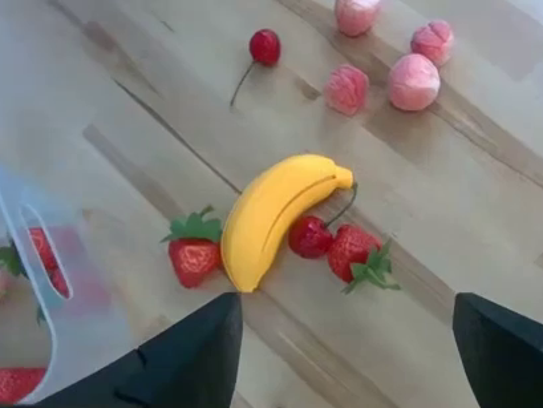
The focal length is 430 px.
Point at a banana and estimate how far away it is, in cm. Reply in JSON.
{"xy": [299, 181], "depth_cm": 25.0}
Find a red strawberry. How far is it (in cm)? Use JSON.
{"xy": [9, 383], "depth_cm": 24.1}
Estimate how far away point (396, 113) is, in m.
0.283
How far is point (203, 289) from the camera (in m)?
0.272
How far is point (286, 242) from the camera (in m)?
0.273
